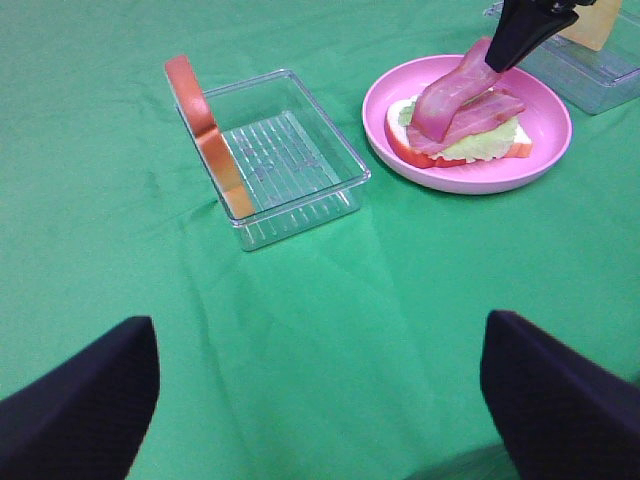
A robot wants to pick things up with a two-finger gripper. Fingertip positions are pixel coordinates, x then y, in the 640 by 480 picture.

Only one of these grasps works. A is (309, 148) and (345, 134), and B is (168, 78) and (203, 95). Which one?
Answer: A

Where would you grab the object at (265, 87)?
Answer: [[159, 88], [210, 85]]

